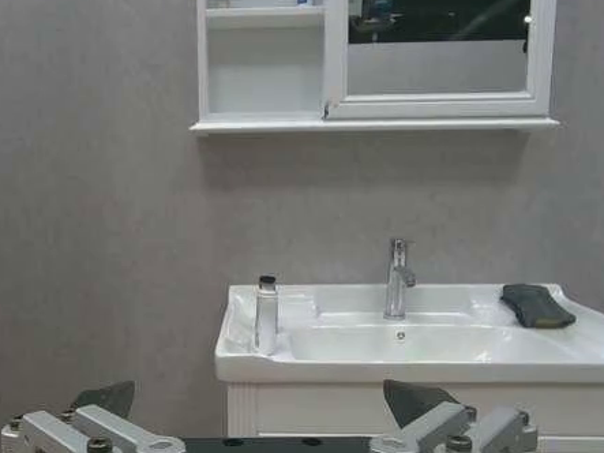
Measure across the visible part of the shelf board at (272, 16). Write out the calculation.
Actual span ~ 25.7 cm
Opposite edges: (206, 18), (323, 16)
Apparent span = sqrt((323 - 206)**2 + (18 - 16)**2) = 117 px
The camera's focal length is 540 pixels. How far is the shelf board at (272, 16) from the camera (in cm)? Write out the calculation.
Depth = focal length * actual span / apparent span = 540 * 25.7 / 117 = 118.6 cm
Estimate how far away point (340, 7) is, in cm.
113.2
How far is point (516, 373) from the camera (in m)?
0.869
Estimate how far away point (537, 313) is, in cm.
118.0
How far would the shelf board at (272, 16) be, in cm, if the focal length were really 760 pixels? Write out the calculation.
Depth = focal length * actual span / apparent span = 760 * 25.7 / 117 = 166.9 cm
